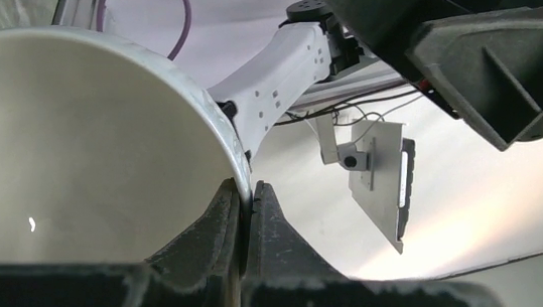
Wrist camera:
What distance separates the bowl at pixel [45, 156] from the camera? (in centimeters) Just the number. 15.5
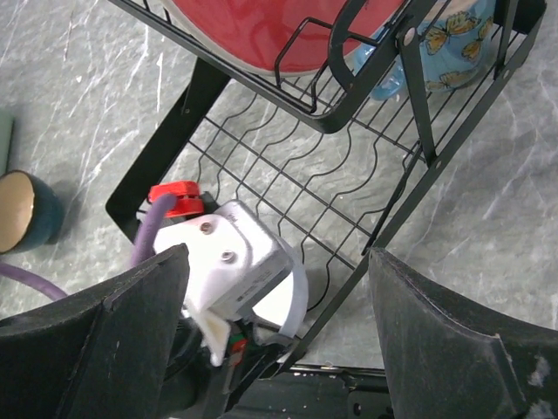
What distance separates the red plate at pixel [281, 26] from the camera? (in centimeters) Just the number. 15.9
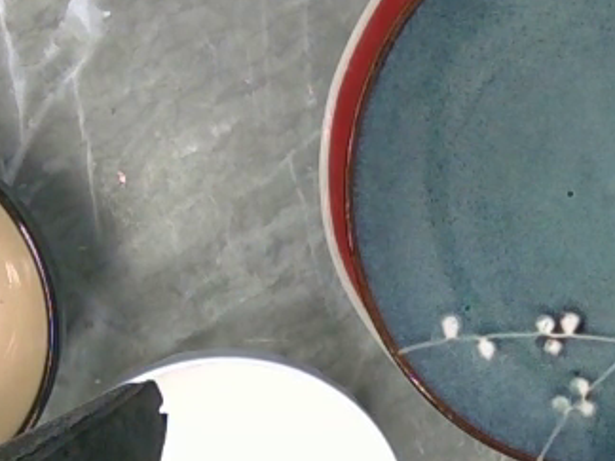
What distance separates the blue blossom plate at pixel [612, 154] from the camera? (in centimeters) Just the number. 30.6
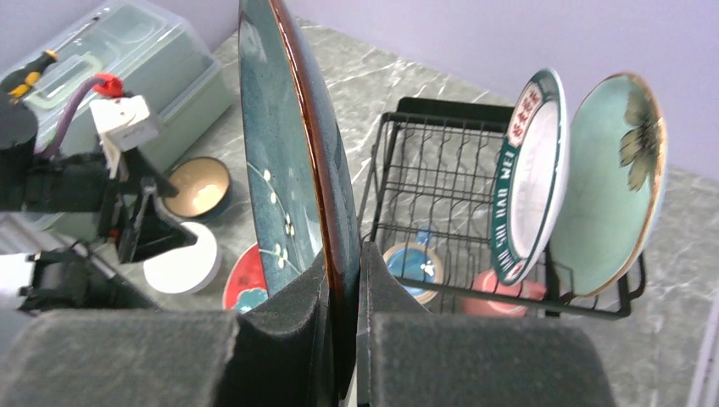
What distance separates the mint-green flower plate at pixel [614, 170] from the camera? (in centimeters) Just the number. 32.3
